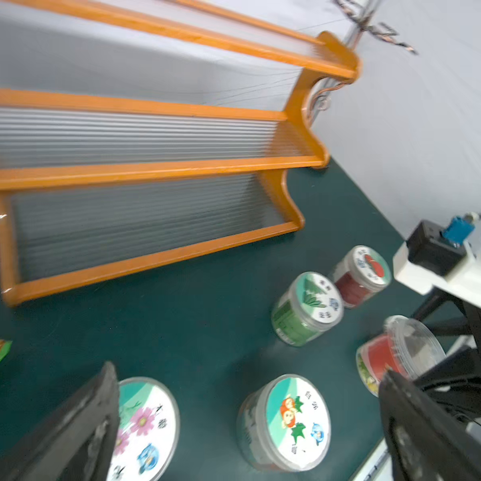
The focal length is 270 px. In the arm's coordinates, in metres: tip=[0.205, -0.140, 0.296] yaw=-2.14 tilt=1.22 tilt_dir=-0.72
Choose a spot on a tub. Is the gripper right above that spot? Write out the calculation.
Tub: at (399, 354)
Where the gripper would land: (166, 444)
Error right in the picture ≈ 0.195 m
Error up in the picture ≈ 0.064 m
Picture right, in the arm's axes = (cos(yaw), sin(yaw)) = (cos(-2.14), sin(-2.14)) = (-0.539, -0.842)
Picture up, in the arm's axes = (-sin(yaw), cos(yaw)) = (0.842, -0.539)
Move = error right * picture right + error up * picture up = 0.195 * (-0.539, -0.842) + 0.064 * (0.842, -0.539) = (-0.051, -0.199) m
Target = tip + move = (0.205, -0.140) + (-0.051, -0.199) = (0.154, -0.339) m
Length of the move = sqrt((-0.051)^2 + (-0.199)^2) = 0.205 m
Lined up (within 0.02 m)? 0.205 >= 0.02, so no
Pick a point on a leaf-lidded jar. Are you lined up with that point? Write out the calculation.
Leaf-lidded jar: at (307, 308)
Where the gripper would land: (166, 444)
Error right in the picture ≈ 0.167 m
Error up in the picture ≈ 0.152 m
Picture right, in the arm's axes = (cos(yaw), sin(yaw)) = (cos(-2.14), sin(-2.14)) = (-0.539, -0.842)
Picture up, in the arm's axes = (-sin(yaw), cos(yaw)) = (0.842, -0.539)
Move = error right * picture right + error up * picture up = 0.167 * (-0.539, -0.842) + 0.152 * (0.842, -0.539) = (0.038, -0.223) m
Target = tip + move = (0.205, -0.140) + (0.038, -0.223) = (0.243, -0.363) m
Length of the move = sqrt(0.038^2 + (-0.223)^2) = 0.226 m
Lined up (within 0.02 m)? 0.226 >= 0.02, so no
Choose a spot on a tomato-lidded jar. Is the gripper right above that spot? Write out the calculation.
Tomato-lidded jar: at (361, 275)
Where the gripper would land: (166, 444)
Error right in the picture ≈ 0.288 m
Error up in the picture ≈ 0.231 m
Picture right, in the arm's axes = (cos(yaw), sin(yaw)) = (cos(-2.14), sin(-2.14)) = (-0.539, -0.842)
Picture up, in the arm's axes = (-sin(yaw), cos(yaw)) = (0.842, -0.539)
Move = error right * picture right + error up * picture up = 0.288 * (-0.539, -0.842) + 0.231 * (0.842, -0.539) = (0.039, -0.367) m
Target = tip + move = (0.205, -0.140) + (0.039, -0.367) = (0.244, -0.507) m
Length of the move = sqrt(0.039^2 + (-0.367)^2) = 0.369 m
Lined up (within 0.02 m)? 0.369 >= 0.02, so no
